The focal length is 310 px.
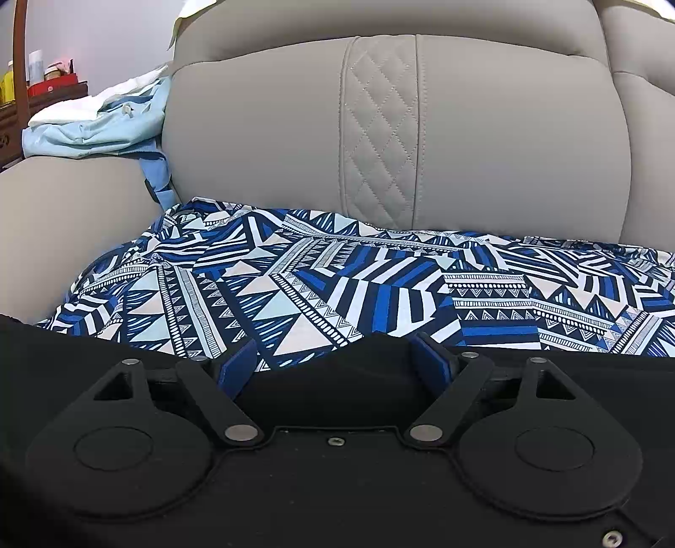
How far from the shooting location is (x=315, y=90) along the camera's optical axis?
321 mm

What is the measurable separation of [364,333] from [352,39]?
0.344m

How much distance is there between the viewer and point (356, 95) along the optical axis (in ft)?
1.010

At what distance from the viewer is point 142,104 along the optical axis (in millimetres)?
432

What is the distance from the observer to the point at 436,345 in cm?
11.9

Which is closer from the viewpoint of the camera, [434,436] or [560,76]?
[434,436]

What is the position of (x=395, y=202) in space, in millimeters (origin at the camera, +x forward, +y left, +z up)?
(333, -64, 68)

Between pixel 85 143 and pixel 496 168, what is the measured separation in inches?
21.06

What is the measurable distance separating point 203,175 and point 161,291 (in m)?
0.225

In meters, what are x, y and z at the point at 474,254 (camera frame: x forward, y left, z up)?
(0.263, -0.123, 0.010)

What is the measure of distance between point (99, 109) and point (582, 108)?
770 mm

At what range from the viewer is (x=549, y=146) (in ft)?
0.886

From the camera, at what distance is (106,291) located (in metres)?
0.256

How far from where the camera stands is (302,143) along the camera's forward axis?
1.115 feet

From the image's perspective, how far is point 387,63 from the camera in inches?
11.54

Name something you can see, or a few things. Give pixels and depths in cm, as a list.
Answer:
- blue-and-white patterned cloth (337, 278): 23.6 cm
- beige sofa backrest (379, 126): 30.8 cm

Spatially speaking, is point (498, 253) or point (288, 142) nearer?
point (498, 253)

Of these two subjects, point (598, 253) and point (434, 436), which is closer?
point (434, 436)
